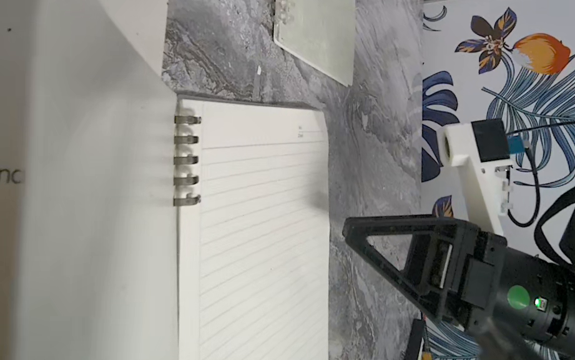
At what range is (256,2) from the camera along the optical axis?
280mm

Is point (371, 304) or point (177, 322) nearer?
point (177, 322)

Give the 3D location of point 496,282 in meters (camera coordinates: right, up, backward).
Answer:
(0.148, -0.065, -0.303)

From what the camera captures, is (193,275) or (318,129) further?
(318,129)

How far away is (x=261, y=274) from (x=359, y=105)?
23.2 centimetres

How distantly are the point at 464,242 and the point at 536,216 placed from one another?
480 millimetres

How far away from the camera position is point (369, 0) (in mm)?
477

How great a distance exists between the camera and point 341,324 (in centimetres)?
42.3

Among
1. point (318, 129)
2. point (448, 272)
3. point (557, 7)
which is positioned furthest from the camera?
point (557, 7)

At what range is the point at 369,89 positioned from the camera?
1.578 ft

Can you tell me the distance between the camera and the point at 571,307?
12.29 inches

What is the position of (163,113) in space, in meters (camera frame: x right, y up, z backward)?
(-0.062, 0.033, -0.210)

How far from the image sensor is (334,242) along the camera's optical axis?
15.87 inches

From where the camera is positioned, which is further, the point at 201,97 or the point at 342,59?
the point at 342,59

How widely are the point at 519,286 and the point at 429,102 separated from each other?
549mm

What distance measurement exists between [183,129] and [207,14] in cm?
6.7

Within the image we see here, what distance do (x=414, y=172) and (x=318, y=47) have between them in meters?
0.383

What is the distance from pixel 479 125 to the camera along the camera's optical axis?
1.067ft

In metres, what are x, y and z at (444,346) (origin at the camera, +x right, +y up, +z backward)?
(0.266, -0.255, -0.745)

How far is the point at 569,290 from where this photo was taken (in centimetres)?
31.5

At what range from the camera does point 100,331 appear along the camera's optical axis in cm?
19.0

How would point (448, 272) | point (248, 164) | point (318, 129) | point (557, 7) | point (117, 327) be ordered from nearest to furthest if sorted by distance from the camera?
1. point (117, 327)
2. point (248, 164)
3. point (448, 272)
4. point (318, 129)
5. point (557, 7)

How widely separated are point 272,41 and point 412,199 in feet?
1.464
